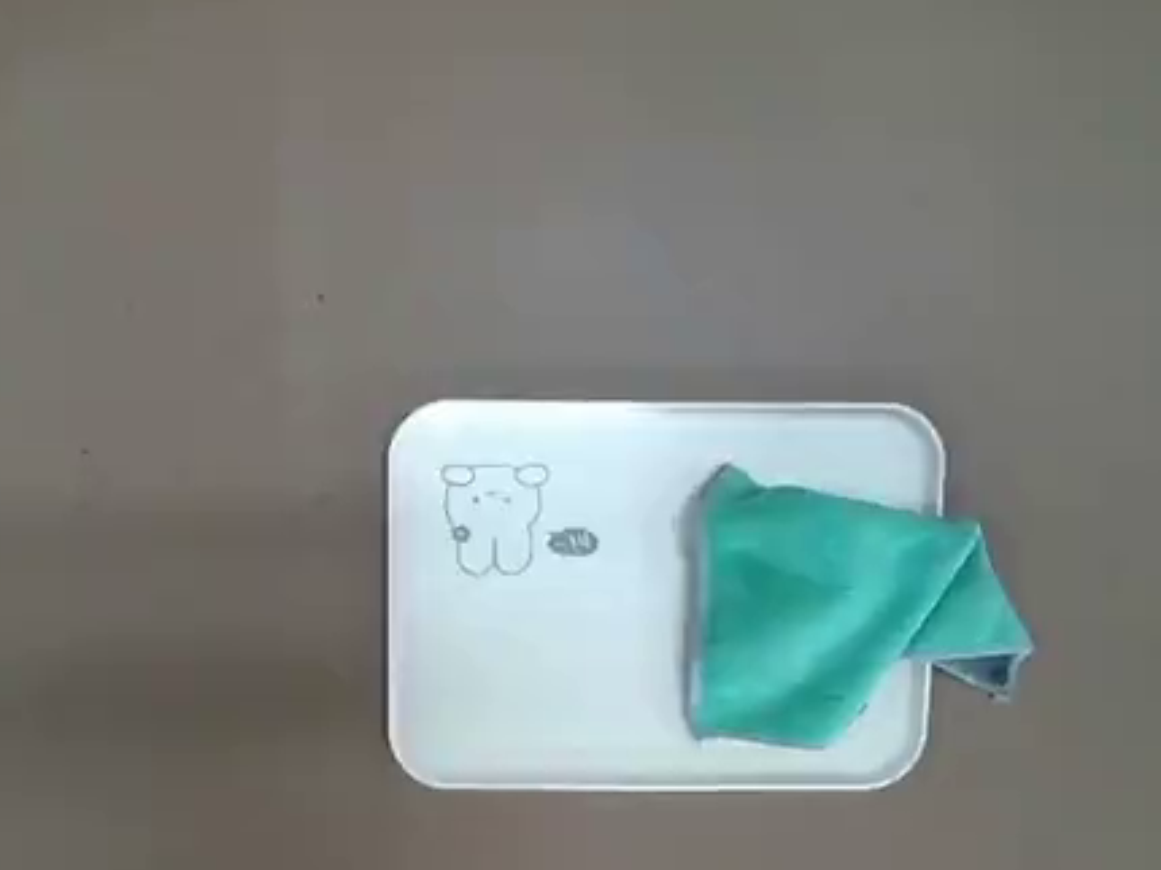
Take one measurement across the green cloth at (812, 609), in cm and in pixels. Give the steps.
Physical size ≈ 17.6 cm
Edges: (693, 605), (1019, 616)
Size in the image = √((1019 − 693)² + (616 − 605)²) = 326 px
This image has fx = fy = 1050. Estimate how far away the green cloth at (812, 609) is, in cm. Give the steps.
Distance from the camera = focal length × physical size / size in the image = 1050 × 17.6 / 326 = 56.7 cm
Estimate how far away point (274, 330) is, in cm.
57.2
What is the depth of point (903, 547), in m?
0.546
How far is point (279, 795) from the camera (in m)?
0.608
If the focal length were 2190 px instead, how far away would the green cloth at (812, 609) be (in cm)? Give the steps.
Distance from the camera = focal length × physical size / size in the image = 2190 × 17.6 / 326 = 118.2 cm
